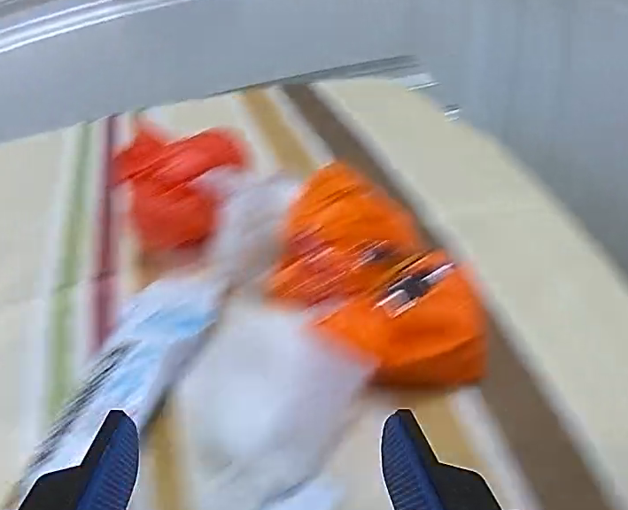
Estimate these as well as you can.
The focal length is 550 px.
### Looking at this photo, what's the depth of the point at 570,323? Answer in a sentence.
The distance between the camera and the point at 570,323 comes out to 219mm.

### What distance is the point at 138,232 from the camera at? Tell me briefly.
The point at 138,232 is at a depth of 233mm.

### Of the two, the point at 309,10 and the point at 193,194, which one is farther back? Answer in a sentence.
From the camera's viewpoint, the farther of the point at 309,10 and the point at 193,194 is the point at 309,10.

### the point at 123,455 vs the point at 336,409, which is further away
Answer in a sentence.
Between the point at 123,455 and the point at 336,409, the greater distance from the camera belongs to the point at 336,409.

